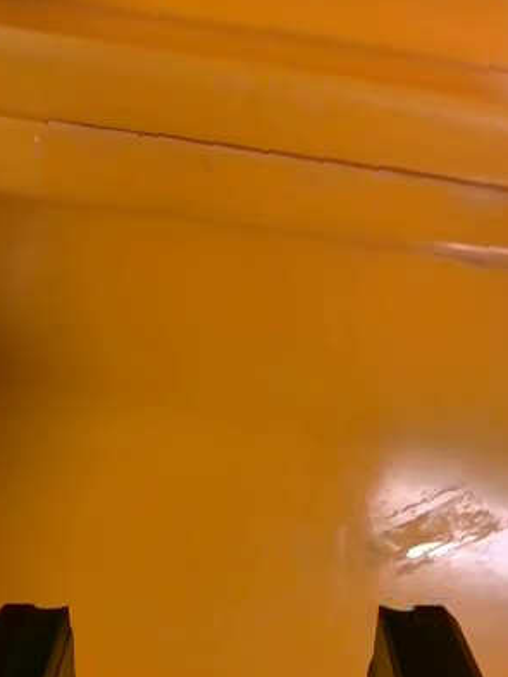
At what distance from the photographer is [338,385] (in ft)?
0.724

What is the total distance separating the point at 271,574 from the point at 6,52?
20.1 cm

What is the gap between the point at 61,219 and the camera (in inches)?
7.66

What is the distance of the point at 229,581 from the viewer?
255 mm

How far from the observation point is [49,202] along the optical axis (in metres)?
0.193

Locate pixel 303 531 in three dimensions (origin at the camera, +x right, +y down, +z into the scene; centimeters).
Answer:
(1.7, 6.8, 24.6)

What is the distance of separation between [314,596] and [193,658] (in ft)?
0.184

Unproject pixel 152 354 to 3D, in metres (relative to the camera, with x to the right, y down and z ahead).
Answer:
(-0.032, 0.005, 0.214)

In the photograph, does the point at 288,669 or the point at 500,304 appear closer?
the point at 500,304

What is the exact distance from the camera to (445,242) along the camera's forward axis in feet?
0.438

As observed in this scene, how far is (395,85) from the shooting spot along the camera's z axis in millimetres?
122

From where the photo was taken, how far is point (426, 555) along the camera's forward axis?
0.252 meters

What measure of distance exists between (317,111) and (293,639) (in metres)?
0.215

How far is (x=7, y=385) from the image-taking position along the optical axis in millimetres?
217

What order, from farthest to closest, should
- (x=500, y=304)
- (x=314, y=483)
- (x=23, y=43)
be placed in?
(x=314, y=483)
(x=500, y=304)
(x=23, y=43)

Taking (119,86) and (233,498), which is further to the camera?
(233,498)

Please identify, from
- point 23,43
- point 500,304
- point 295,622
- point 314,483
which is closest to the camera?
point 23,43

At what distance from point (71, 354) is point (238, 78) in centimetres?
12.1

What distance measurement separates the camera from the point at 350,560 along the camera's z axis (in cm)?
25.2

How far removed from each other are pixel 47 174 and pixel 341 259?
10.1 centimetres

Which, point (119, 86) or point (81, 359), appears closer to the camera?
point (119, 86)

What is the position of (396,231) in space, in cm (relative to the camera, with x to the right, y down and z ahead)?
(2.8, -2.1, 13.2)

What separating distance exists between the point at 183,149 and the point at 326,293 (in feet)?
0.304
